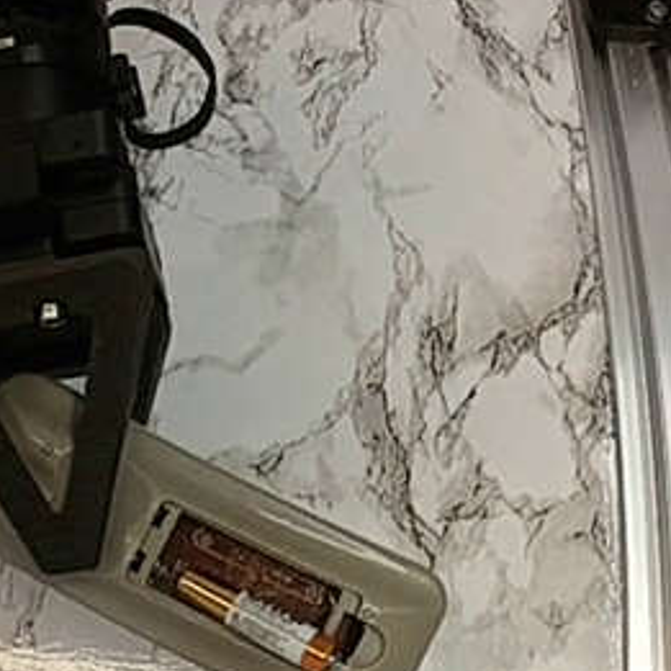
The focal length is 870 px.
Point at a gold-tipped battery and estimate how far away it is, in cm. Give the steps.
Location: (266, 628)
Edge pixels: (178, 576), (333, 663)
Size in pixels = √((333 − 178)² + (663 − 576)²) = 178 px
Physical size ≈ 4.4 cm
Depth = focal length × physical size ÷ size in pixels = 870 × 4.4 ÷ 178 = 21.5 cm
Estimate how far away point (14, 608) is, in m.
0.294
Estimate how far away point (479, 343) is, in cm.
33.3
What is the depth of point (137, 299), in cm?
20.3
